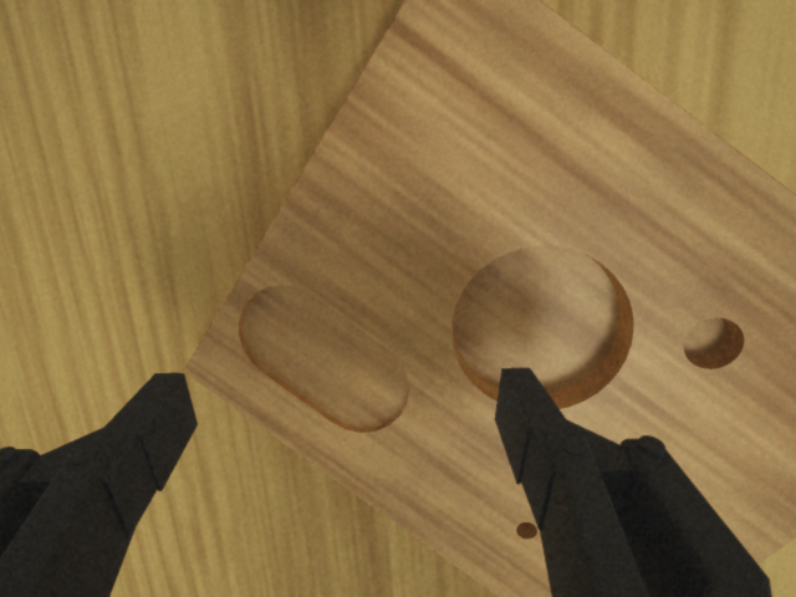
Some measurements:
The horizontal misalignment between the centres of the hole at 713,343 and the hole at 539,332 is 2 inches.
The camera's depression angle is 74 degrees.
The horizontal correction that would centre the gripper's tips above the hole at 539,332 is 2 inches.
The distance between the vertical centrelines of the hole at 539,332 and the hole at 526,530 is 3 inches.
